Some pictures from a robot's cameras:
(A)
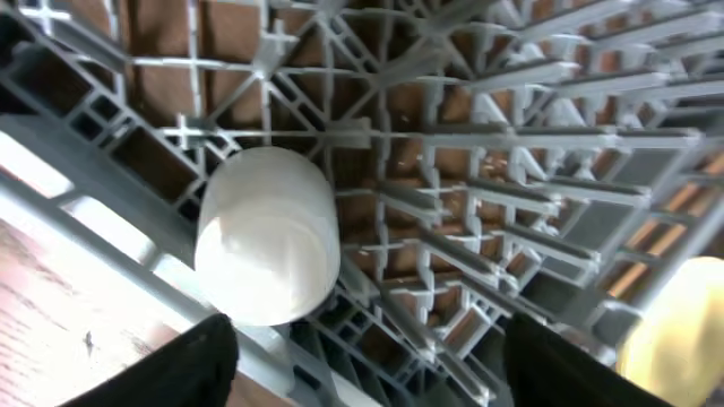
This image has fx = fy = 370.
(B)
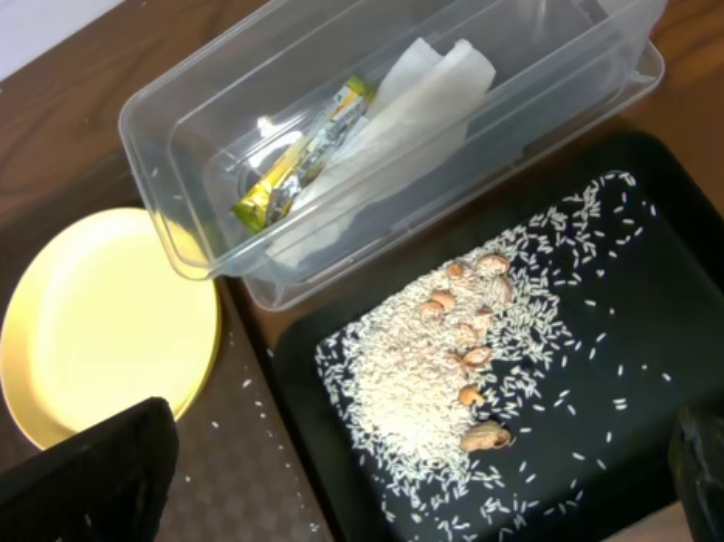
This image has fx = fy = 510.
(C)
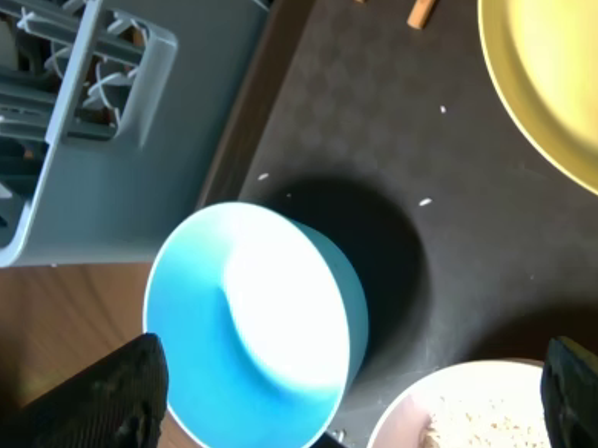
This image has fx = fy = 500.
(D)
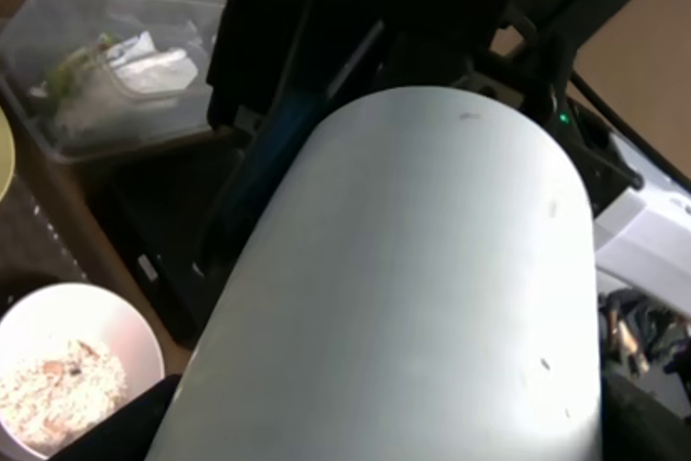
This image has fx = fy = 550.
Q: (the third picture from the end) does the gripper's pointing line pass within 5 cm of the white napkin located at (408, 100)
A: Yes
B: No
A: A
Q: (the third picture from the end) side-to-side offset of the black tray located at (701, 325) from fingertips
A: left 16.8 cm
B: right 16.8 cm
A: B
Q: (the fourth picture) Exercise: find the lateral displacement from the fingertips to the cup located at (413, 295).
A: Right 0.5 cm.
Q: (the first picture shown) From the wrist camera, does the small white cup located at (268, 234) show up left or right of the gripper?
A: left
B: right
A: A
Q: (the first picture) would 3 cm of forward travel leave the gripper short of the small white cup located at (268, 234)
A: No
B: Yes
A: B
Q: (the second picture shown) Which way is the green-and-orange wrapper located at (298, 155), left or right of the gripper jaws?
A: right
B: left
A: B
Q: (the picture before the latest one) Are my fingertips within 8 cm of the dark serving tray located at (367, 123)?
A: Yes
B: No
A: B
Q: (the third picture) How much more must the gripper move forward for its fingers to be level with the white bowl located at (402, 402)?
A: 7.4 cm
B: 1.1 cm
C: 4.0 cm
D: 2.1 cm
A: A
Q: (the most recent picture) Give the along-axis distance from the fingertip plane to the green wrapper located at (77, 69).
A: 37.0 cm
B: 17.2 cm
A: A
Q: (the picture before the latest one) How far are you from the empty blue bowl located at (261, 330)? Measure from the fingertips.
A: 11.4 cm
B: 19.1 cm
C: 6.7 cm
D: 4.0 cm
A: B
